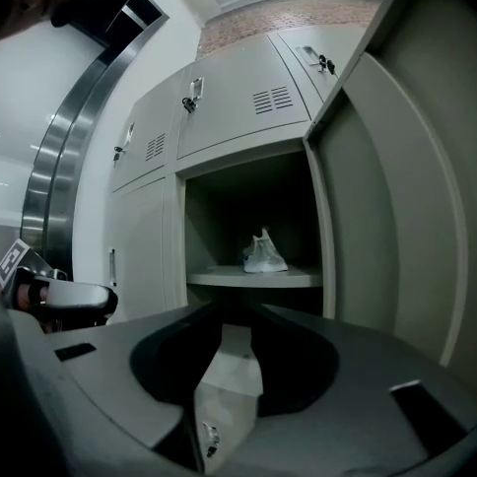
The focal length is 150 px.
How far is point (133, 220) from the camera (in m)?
0.322
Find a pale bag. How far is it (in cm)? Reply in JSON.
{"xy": [264, 253], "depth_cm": 30.5}
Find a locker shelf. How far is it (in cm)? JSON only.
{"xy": [231, 276], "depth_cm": 27.6}
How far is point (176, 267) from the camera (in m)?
0.267
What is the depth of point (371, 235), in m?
0.110
